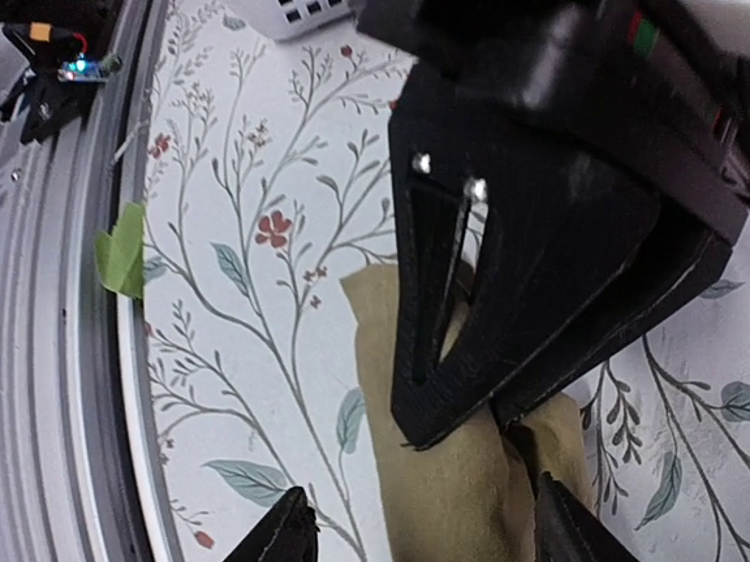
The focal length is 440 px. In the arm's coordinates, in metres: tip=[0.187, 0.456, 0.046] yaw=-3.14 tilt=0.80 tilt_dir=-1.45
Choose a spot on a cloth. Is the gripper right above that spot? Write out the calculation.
Cloth: pixel (458, 500)
Where the gripper would land: (426, 504)
Gap right in the image: about 0.008 m
Gap up in the image: about 0.002 m
Image right, in the arm's axes = (cos(yaw), sin(yaw)) = (cos(-3.14), sin(-3.14)) = (-1.000, -0.002)
Image up, in the arm's axes = (-sin(yaw), cos(yaw)) = (0.002, -1.000)
Move = gap right * image right + gap up * image up = 0.008 * (-1.000, -0.002) + 0.002 * (0.002, -1.000) = (-0.008, -0.002) m
Goal = tip + move = (0.187, 0.456) + (-0.008, -0.002) = (0.179, 0.454) m
Distance to move = sqrt((-0.008)^2 + (-0.002)^2) = 0.008 m
Lined up (within 0.02 m)? 0.008 < 0.02, so yes
